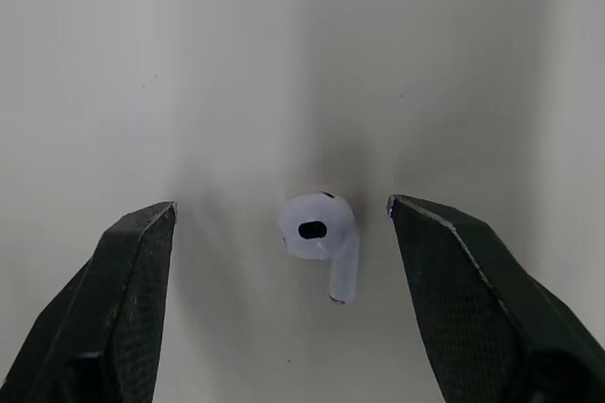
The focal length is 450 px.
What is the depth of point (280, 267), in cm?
10.8
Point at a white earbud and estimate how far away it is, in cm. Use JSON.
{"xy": [319, 227], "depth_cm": 10.0}
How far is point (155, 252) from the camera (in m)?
0.09
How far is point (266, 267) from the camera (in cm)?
10.8
